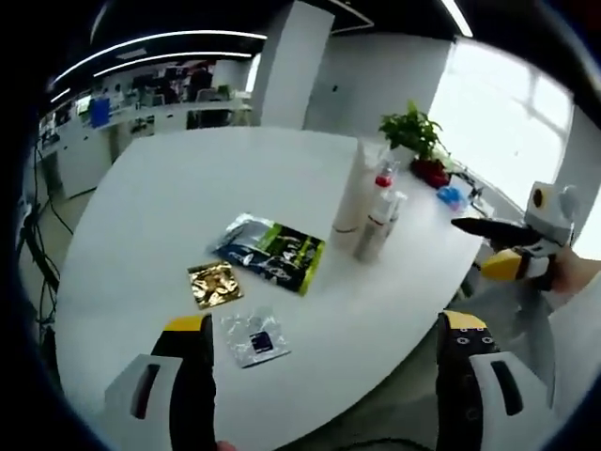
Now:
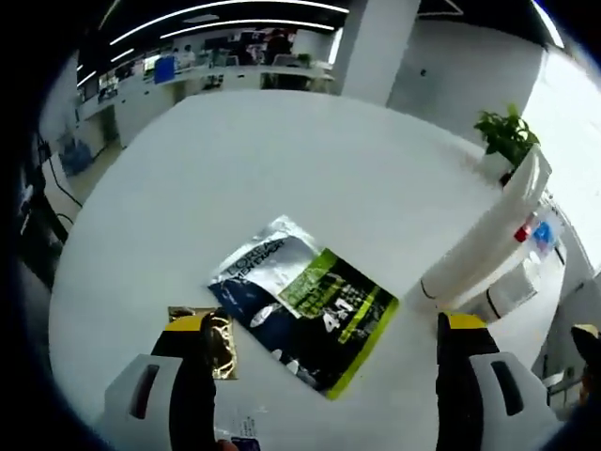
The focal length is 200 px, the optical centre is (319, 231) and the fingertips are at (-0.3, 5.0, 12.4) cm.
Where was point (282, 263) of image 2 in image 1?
[251, 234]
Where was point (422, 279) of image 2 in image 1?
[334, 224]
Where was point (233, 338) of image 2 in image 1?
[235, 273]
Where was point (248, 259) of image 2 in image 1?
[231, 235]
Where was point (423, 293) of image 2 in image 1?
[337, 232]
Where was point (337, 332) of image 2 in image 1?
[293, 259]
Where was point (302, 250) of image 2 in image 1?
[261, 227]
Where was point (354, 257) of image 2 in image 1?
[292, 225]
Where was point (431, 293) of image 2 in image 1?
[342, 229]
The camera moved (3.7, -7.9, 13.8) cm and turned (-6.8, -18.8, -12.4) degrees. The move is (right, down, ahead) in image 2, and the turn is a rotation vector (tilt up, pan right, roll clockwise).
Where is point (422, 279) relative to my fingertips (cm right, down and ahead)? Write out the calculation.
Match in image 1: (334, 224)
Lens distortion: too large to triangulate
Estimated depth ≈ 16.8 cm
Right of the camera ≈ 9.7 cm
Down from the camera ≈ 4.6 cm
From the fingertips = (right, down, depth) - fingertips = (9.7, 4.6, 16.8) - (-0.3, 5.0, 12.4) = (10.0, -0.4, 4.4) cm
Between the fingers? no
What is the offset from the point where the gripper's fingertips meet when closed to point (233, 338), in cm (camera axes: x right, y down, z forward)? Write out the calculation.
Match in image 1: (235, 273)
Lens distortion: too large to triangulate
Estimated depth ≈ 13.6 cm
Right of the camera ≈ -7.2 cm
Down from the camera ≈ 8.8 cm
From the fingertips = (right, down, depth) - fingertips = (-7.2, 8.8, 13.6) - (-0.3, 5.0, 12.4) = (-6.9, 3.8, 1.2) cm
Between the fingers? no
